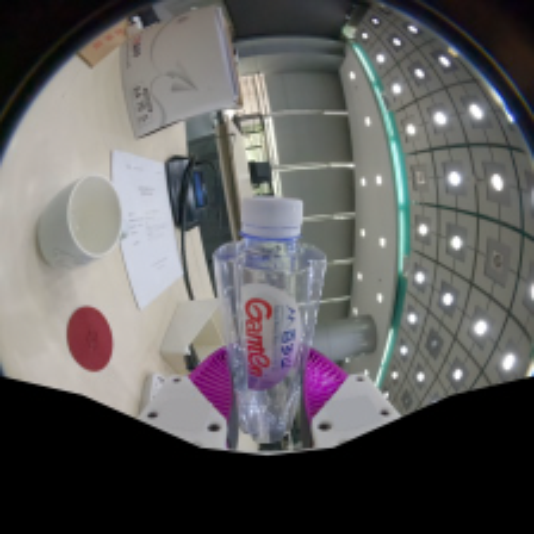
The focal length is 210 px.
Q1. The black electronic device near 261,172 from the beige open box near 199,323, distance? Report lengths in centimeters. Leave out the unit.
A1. 445.8

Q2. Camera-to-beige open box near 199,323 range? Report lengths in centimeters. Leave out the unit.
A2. 40.8

